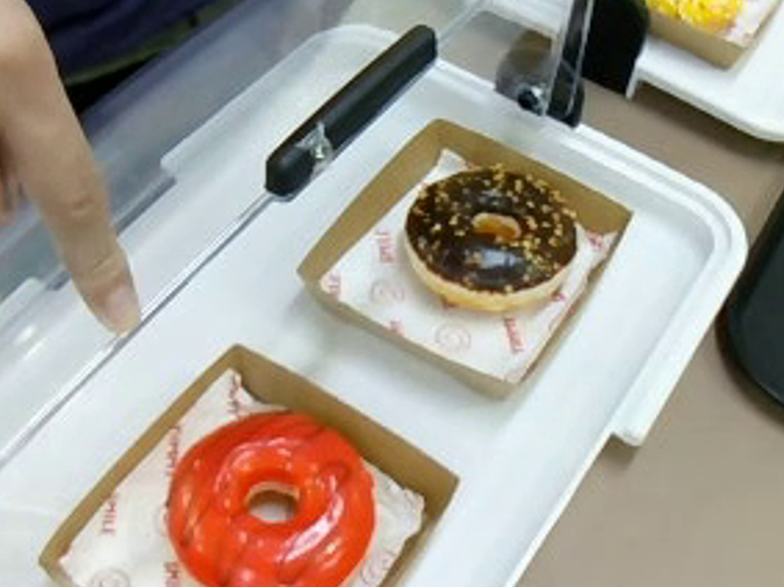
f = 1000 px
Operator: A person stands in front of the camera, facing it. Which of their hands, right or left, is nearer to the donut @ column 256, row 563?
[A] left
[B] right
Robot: B
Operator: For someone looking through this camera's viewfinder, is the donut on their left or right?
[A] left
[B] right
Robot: A
